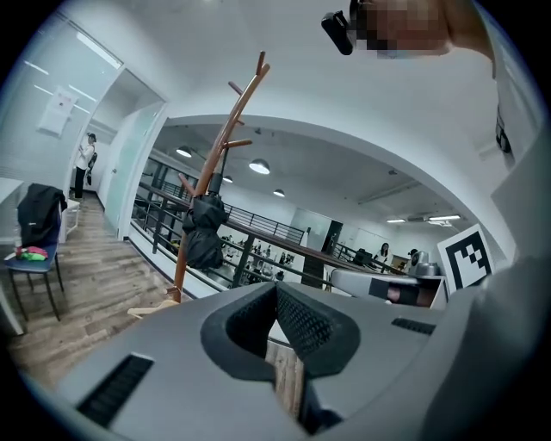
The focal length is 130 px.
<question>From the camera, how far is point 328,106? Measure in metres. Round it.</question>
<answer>1.1</answer>
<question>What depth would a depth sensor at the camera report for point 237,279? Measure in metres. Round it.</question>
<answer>1.2</answer>
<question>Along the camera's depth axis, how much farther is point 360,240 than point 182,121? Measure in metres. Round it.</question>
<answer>4.4</answer>
